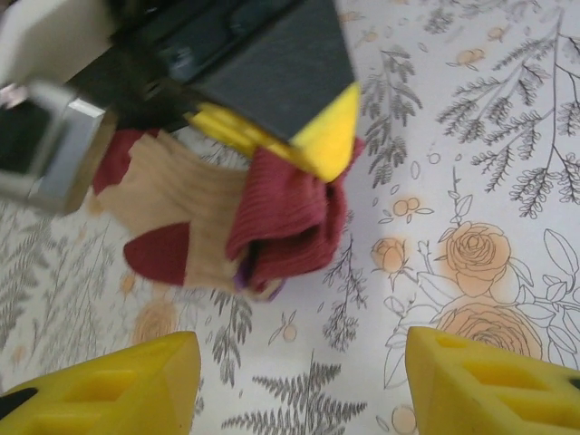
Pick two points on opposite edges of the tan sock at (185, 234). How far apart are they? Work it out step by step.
True span ~ 9.4 cm
Edge pixels: (162, 281), (219, 166)
Span in pixels = sqrt((219 - 162)**2 + (281 - 166)**2) = 128 px
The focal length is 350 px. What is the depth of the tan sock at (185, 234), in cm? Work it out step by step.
Depth = focal length * true span / span in pixels = 350 * 9.4 / 128 = 25.7 cm
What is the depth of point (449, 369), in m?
0.073
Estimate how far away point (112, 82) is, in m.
0.277
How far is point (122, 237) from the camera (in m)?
0.296
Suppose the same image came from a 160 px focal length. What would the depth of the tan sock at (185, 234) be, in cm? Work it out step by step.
Depth = focal length * true span / span in pixels = 160 * 9.4 / 128 = 11.8 cm
